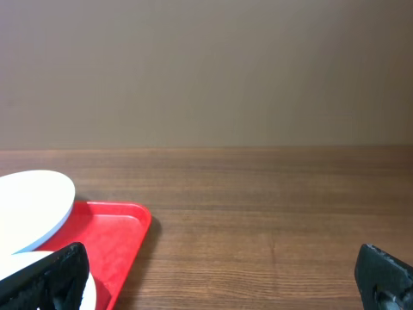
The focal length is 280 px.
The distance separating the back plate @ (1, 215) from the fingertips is 0.44 m.
